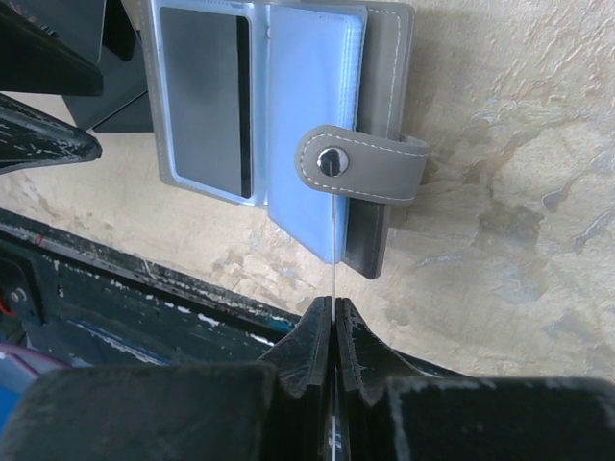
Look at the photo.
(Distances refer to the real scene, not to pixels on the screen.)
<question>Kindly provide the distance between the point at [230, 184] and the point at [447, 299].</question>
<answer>126 mm</answer>
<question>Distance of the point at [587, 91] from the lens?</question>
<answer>139 mm</answer>
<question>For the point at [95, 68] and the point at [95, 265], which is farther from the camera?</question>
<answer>the point at [95, 265]</answer>
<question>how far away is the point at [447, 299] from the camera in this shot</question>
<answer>199 mm</answer>
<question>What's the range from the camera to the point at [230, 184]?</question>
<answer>225 mm</answer>
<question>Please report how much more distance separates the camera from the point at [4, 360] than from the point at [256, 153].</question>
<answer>309 mm</answer>
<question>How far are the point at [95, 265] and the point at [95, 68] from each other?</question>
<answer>202 mm</answer>
